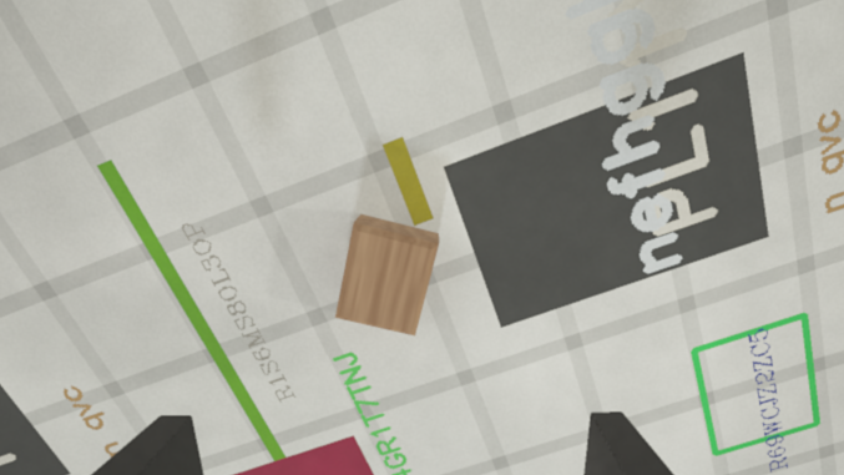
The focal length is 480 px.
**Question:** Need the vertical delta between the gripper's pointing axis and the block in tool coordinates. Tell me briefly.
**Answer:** Target offset 2.9 centimetres up.

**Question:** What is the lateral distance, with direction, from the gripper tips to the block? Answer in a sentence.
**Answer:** My estimate is 0.4 centimetres to the left.

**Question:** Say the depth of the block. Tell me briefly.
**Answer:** Close to 11.9 centimetres.

